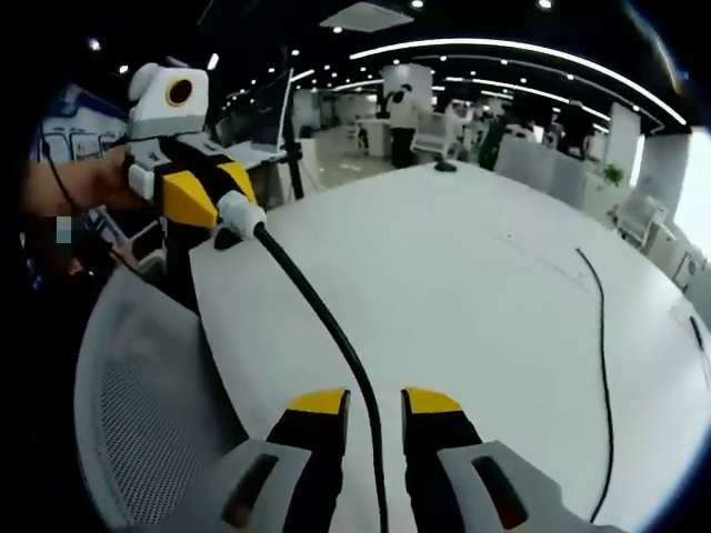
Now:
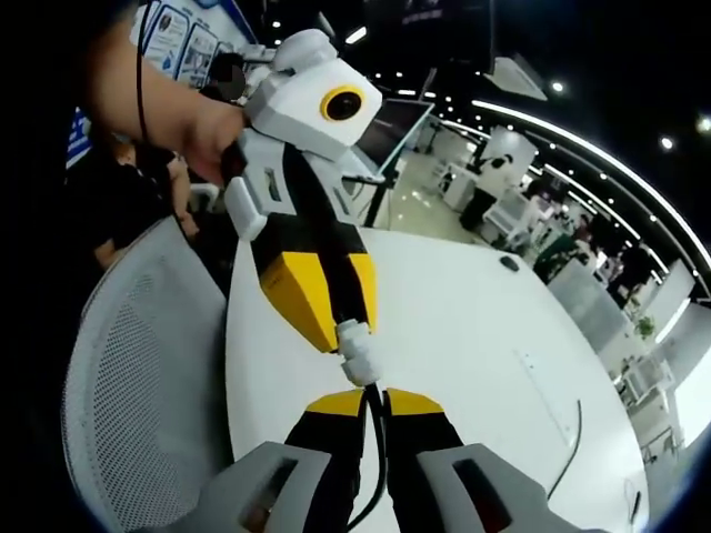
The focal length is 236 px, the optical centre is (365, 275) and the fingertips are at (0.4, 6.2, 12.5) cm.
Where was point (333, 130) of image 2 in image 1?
[184, 110]
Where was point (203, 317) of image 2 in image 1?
[182, 334]
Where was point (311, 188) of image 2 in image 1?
[182, 149]
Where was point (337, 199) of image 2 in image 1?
[206, 148]
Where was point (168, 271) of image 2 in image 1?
[135, 307]
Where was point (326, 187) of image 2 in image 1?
[195, 145]
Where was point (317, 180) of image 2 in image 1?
[186, 144]
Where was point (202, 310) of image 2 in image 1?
[179, 329]
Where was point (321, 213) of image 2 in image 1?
[193, 160]
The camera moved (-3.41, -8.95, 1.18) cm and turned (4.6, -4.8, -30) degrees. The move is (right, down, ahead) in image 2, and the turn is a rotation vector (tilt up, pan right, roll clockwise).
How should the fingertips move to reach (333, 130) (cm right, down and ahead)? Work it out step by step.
Match in image 1: (184, 110)
Lens distortion: too large to triangulate
Estimated depth ≈ 13.2 cm
Right of the camera ≈ -2.1 cm
Down from the camera ≈ -9.5 cm
From the fingertips = (right, down, depth) − fingertips = (-2.1, -9.5, 13.2) − (0.4, 6.2, 12.5) = (-2.5, -15.7, 0.7) cm
Between the fingers? no
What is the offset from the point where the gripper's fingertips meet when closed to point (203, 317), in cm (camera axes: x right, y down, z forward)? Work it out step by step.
Match in image 1: (182, 334)
Lens distortion: too large to triangulate
Estimated depth ≈ 26.7 cm
Right of the camera ≈ -22.4 cm
Down from the camera ≈ 5.8 cm
From the fingertips = (right, down, depth) − fingertips = (-22.4, 5.8, 26.7) − (0.4, 6.2, 12.5) = (-22.8, -0.4, 14.2) cm
Between the fingers? no
